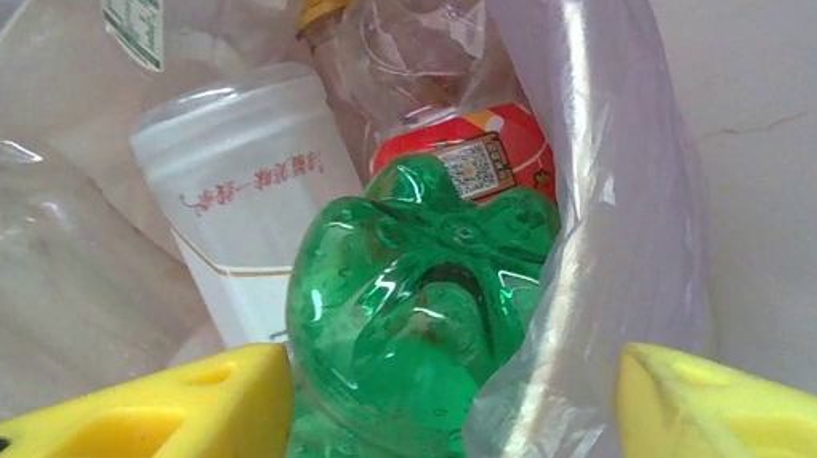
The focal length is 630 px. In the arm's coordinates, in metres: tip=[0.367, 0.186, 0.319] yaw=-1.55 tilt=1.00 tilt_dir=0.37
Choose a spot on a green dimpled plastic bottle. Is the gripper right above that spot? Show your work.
Green dimpled plastic bottle: pixel (417, 311)
Going straight down, the gripper lands at: (467, 378)
Error right in the picture ≈ -0.015 m
Error up in the picture ≈ 0.013 m
Picture right, in the arm's axes = (cos(yaw), sin(yaw)) = (cos(-1.55), sin(-1.55)) = (0.021, -1.000)
Picture up, in the arm's axes = (-sin(yaw), cos(yaw)) = (1.000, 0.021)
Move = error right * picture right + error up * picture up = -0.015 * (0.021, -1.000) + 0.013 * (1.000, 0.021) = (0.013, 0.015) m
Target = tip + move = (0.367, 0.186) + (0.013, 0.015) = (0.380, 0.201) m
Length of the move = sqrt(0.013^2 + 0.015^2) = 0.01985 m
Lined up (within 0.02 m)? 0.01985 < 0.02, so yes
